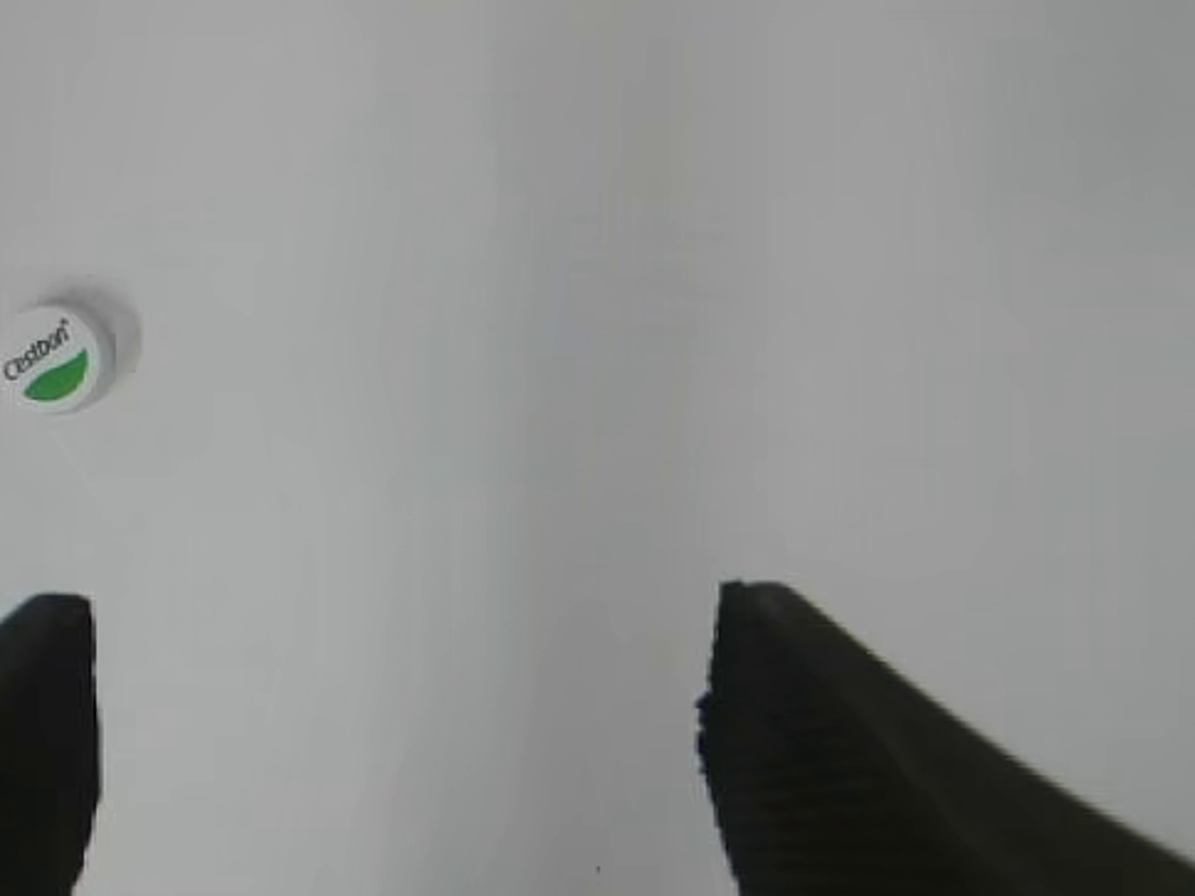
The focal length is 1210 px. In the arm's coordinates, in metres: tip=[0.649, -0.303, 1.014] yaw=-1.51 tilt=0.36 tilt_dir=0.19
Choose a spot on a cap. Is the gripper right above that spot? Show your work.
Cap: pixel (60, 356)
Spot straight below the gripper: (429, 457)
Error right in the picture ≈ -0.102 m
Error up in the picture ≈ 0.030 m
Picture right, in the arm's axes = (cos(yaw), sin(yaw)) = (cos(-1.51), sin(-1.51)) = (0.061, -0.998)
Picture up, in the arm's axes = (-sin(yaw), cos(yaw)) = (0.998, 0.061)
Move = error right × picture right + error up × picture up = -0.102 × (0.061, -0.998) + 0.030 × (0.998, 0.061) = (0.024, 0.104) m
Target = tip + move = (0.649, -0.303) + (0.024, 0.104) = (0.673, -0.199) m
Length of the move = √(0.024² + 0.104²) = 0.107 m
Lined up (within 0.02 m)? 0.107 ≥ 0.02, so no
